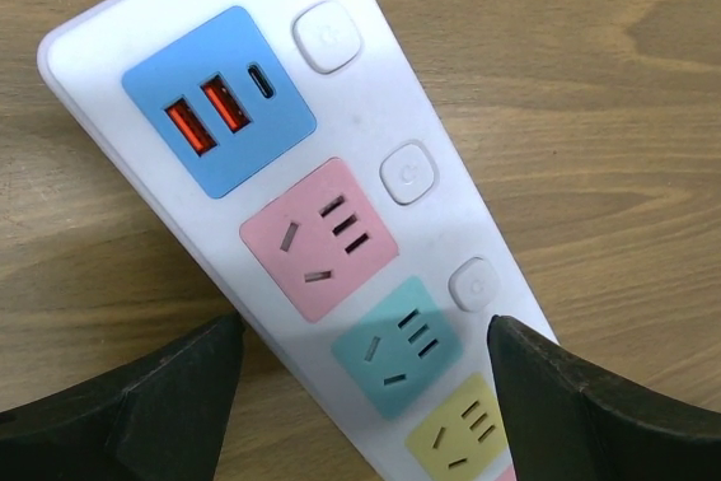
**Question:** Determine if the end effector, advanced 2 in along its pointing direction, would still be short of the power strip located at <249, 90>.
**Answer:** no

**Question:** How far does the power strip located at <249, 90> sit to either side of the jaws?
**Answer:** 1.1 in to the left, more or less.

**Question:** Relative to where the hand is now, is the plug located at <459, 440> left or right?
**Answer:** Confirmed: right.

